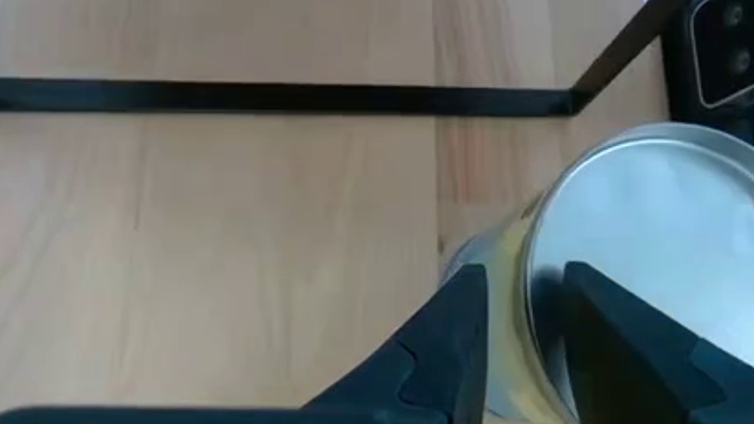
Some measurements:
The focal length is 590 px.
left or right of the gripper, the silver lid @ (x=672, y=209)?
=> Right
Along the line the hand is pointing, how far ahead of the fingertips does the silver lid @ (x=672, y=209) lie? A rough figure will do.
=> Approx. 0.02 m
